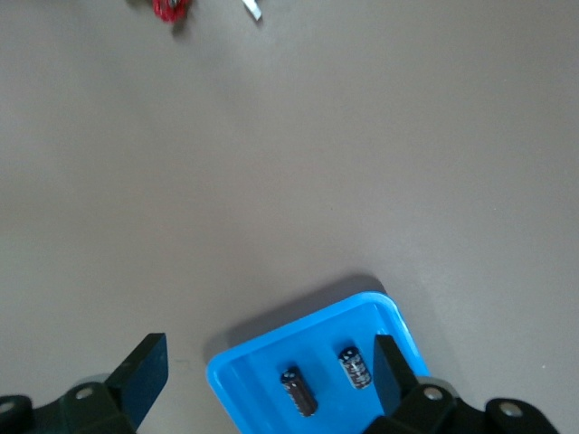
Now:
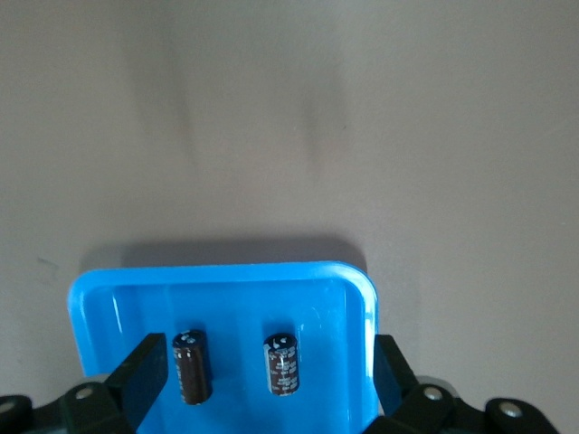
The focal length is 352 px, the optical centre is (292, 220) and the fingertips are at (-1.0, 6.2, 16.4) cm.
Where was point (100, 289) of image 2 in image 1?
[223, 366]
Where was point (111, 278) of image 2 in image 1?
[228, 356]
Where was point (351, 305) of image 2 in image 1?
[384, 316]
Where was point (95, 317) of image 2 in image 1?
[228, 385]
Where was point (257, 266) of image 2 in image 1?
[315, 313]
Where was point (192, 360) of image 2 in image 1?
[297, 387]
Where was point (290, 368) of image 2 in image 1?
[361, 368]
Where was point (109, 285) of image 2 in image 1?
[227, 361]
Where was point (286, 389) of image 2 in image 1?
[364, 382]
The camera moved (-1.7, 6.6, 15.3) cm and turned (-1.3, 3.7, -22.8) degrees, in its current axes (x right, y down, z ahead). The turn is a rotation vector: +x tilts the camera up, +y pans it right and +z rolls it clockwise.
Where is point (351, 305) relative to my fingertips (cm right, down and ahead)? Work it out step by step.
Match in image 1: (384, 316)
Lens distortion: small
With the camera's turn undone = (384, 316) rotated by (1.3, -3.7, 22.8) degrees = (318, 330)
Parallax in x = 318 − 351 = -33 px
Pixels from centre = 318 − 292 = 26 px
Depth = (focal length × move right − pixels from centre × move ahead) ÷ parallax = (352 × (-1.7) − 26 × 15.3) ÷ (-33) = (-598.4 − 397.8) ÷ (-33) = -996.2 ÷ (-33) = 30.2 cm
Right of the camera = (x − centre x) × depth ÷ focal length = (351 − 292) × 30.2 ÷ 352 = 5.1 cm
Down from the camera = (y − centre y) × depth ÷ focal length = (305 − 220) × 30.2 ÷ 352 = 7.3 cm
From the fingertips = (right, down, depth) − fingertips = (5.1, 7.3, 30.2) − (-1.0, 6.2, 16.4) = (6.1, 1.1, 13.8) cm
Would closing now pinch that exact spot? no
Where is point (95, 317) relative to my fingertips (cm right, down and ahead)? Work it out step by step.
Match in image 1: (228, 385)
Lens distortion: small
With the camera's turn undone = (228, 385) rotated by (1.3, -3.7, 22.8) degrees = (147, 336)
Parallax in x = 147 − 95 = 52 px
Pixels from centre = 147 − 292 = -145 px
Depth = (focal length × move right − pixels from centre × move ahead) ÷ parallax = (352 × (-1.7) − (-145) × 15.3) ÷ 52 = (-598.4 − (-2218.5)) ÷ 52 = 1620.1 ÷ 52 = 31.2 cm
Right of the camera ≈ -17.7 cm
Down from the camera ≈ 8.7 cm
From the fingertips = (right, down, depth) − fingertips = (-17.7, 8.7, 31.2) − (-1.0, 6.2, 16.4) = (-16.7, 2.5, 14.8) cm
Would closing now pinch that exact spot? no
